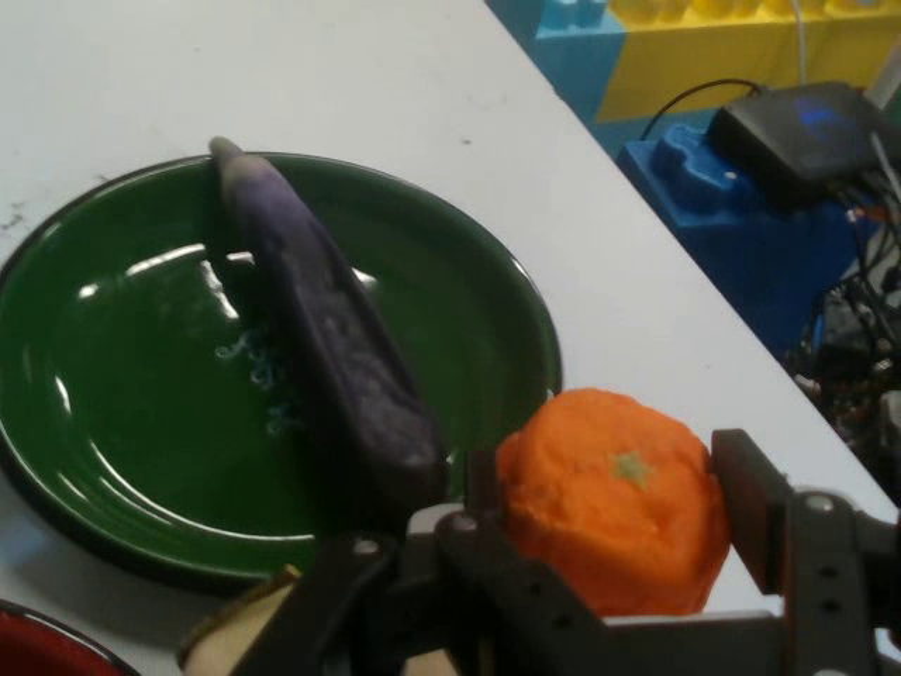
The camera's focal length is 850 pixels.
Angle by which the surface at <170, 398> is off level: 2 degrees
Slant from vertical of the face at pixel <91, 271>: 40 degrees
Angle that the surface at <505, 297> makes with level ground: 51 degrees
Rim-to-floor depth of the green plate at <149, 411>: 2.9 centimeters
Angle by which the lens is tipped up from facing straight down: 44 degrees
